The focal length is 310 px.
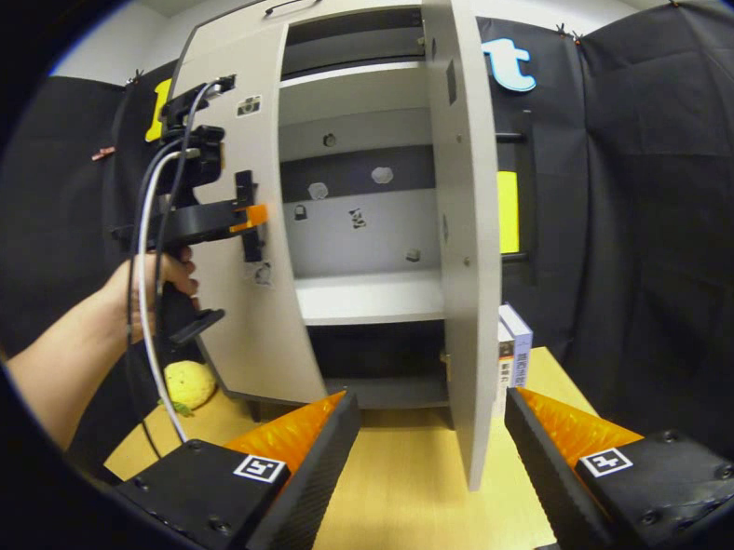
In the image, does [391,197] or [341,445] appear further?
[391,197]

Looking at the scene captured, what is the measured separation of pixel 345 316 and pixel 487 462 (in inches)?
17.51

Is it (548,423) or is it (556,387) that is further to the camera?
(556,387)

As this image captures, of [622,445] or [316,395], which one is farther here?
[316,395]

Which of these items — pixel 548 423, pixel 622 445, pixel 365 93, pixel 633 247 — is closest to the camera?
pixel 622 445

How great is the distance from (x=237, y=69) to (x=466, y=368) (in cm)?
61.0

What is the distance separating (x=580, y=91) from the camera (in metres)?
0.684

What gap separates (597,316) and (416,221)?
82.8 cm

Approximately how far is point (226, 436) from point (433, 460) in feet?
1.693

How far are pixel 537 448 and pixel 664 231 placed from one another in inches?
37.40

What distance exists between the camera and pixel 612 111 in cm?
59.3

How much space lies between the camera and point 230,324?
53.6 cm

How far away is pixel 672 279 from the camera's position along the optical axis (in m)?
0.532

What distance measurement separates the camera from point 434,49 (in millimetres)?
236

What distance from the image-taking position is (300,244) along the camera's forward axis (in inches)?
31.25

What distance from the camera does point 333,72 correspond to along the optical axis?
40.7 cm

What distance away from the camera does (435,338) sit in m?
0.764

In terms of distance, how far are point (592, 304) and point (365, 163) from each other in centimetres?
99.2

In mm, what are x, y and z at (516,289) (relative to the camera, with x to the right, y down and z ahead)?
(522, 65, 952)

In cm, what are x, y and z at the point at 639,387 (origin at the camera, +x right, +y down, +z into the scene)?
(94.9, 50.0, 66.1)

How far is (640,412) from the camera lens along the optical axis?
62.9cm

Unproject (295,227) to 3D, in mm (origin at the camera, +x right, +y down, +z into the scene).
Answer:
(-196, -141, 780)

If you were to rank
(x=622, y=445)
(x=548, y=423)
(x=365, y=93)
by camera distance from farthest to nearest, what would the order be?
(x=365, y=93) → (x=548, y=423) → (x=622, y=445)
